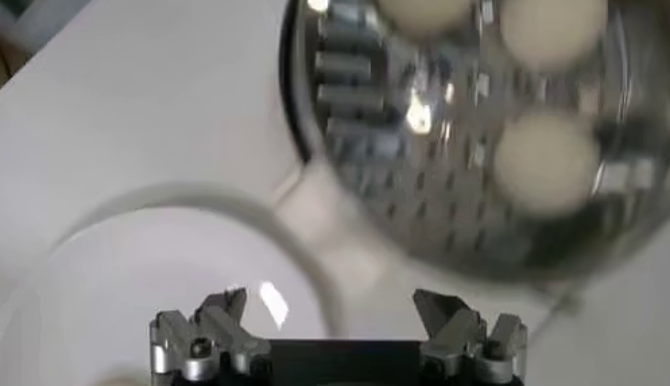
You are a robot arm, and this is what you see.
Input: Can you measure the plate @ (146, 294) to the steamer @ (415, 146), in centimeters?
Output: My estimate is 29.6 centimeters.
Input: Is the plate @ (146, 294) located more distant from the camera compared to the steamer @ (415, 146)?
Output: yes
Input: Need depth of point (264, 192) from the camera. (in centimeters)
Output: Somewhere near 45.5 centimeters.
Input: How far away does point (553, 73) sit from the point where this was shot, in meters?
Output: Maybe 0.356 meters.
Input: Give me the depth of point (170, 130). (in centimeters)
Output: 43.0 centimeters or so.
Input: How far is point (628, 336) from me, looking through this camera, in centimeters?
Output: The depth is 56.8 centimeters.
